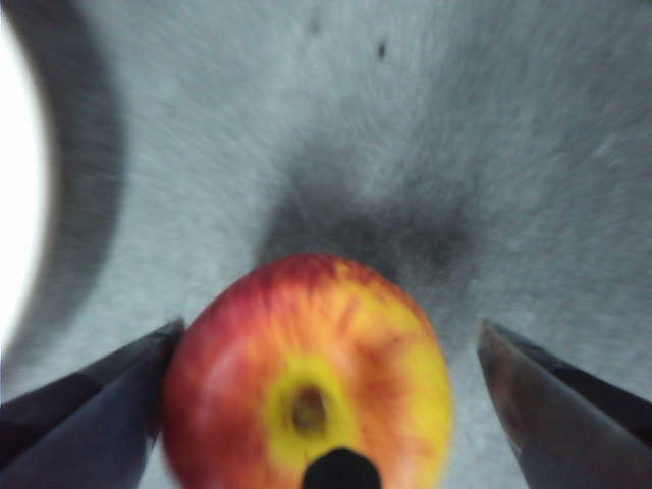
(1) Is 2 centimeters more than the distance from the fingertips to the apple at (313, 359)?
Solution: Nope.
